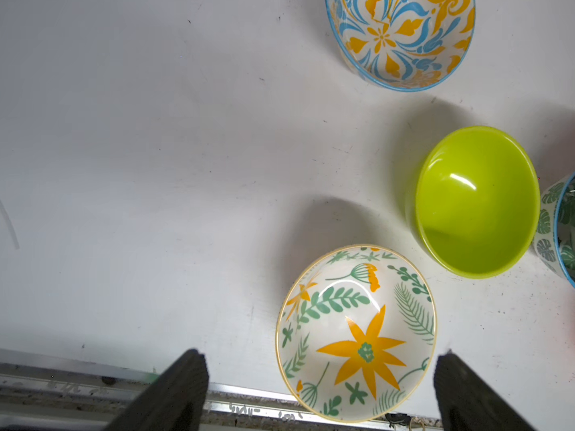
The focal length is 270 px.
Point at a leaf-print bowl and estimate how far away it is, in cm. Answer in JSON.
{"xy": [356, 322], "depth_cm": 23.8}
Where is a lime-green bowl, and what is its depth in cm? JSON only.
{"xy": [476, 198], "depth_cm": 24.9}
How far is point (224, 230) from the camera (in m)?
0.23
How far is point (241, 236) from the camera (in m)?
0.23
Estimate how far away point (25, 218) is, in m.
0.20
